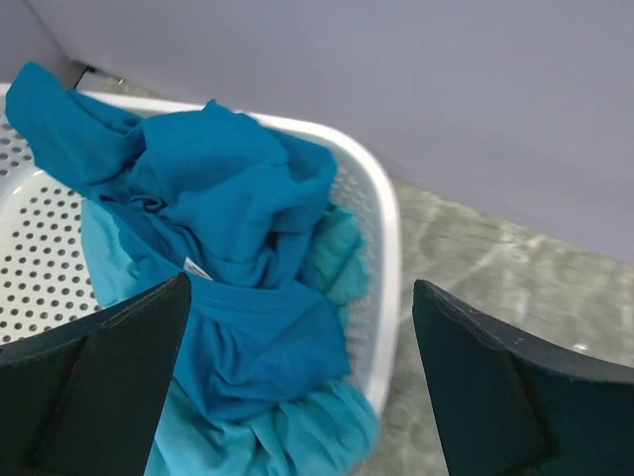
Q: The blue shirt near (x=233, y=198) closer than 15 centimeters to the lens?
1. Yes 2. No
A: 2
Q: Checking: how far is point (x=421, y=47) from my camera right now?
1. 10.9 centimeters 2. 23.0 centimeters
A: 2
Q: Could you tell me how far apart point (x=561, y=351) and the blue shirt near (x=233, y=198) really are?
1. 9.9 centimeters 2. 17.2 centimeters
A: 2
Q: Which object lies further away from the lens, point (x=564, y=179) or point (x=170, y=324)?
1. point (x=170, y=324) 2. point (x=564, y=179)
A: 2
